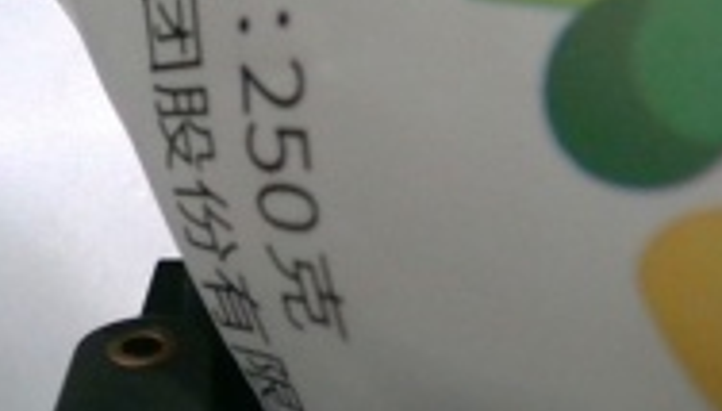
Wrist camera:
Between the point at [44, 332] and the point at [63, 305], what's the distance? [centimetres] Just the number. 0.9
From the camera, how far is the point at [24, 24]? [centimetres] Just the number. 32.0
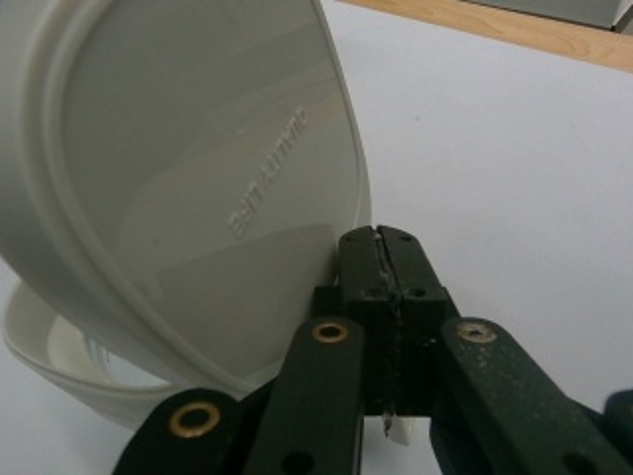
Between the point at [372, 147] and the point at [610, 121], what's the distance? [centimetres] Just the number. 16.0
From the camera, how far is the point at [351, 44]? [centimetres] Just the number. 39.8
